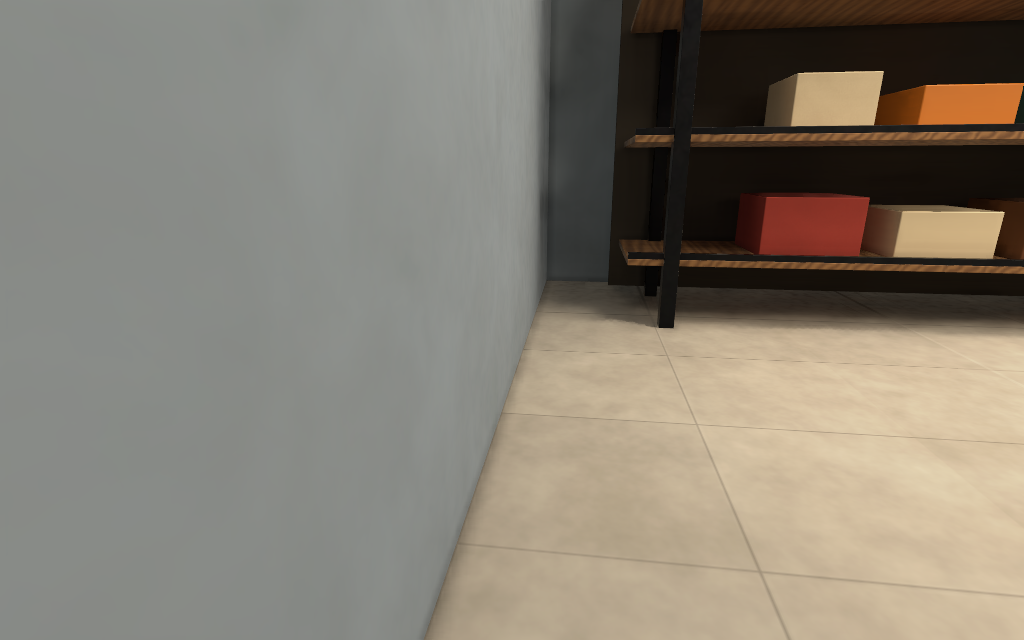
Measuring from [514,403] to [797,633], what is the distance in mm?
997

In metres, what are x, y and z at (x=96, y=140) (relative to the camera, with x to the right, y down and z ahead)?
(-0.203, -0.088, 0.253)

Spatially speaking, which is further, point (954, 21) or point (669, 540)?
point (954, 21)

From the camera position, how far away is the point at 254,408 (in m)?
0.385

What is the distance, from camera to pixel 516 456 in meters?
1.399

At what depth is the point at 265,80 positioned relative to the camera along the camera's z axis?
0.384 meters

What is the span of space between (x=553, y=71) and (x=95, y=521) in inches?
132.44

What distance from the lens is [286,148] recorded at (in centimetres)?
41.4

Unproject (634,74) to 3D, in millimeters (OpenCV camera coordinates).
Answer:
(668, -1339, 2829)

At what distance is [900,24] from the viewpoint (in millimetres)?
2604

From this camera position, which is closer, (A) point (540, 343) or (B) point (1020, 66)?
(A) point (540, 343)

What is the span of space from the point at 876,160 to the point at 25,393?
11.403 ft

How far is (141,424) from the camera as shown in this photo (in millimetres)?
285

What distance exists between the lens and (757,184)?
114.25 inches

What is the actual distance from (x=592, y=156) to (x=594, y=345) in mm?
1539

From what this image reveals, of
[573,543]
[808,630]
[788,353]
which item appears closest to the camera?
[808,630]

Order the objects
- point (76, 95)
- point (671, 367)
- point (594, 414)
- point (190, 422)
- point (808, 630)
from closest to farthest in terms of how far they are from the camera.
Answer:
point (76, 95) → point (190, 422) → point (808, 630) → point (594, 414) → point (671, 367)

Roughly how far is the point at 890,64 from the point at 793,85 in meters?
0.804

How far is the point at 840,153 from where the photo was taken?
2.803m

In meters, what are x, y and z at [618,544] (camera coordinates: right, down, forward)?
(0.220, 0.465, 1.073)

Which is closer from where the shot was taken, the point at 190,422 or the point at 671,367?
the point at 190,422

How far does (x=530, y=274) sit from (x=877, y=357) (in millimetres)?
1482

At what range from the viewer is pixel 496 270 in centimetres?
145.3
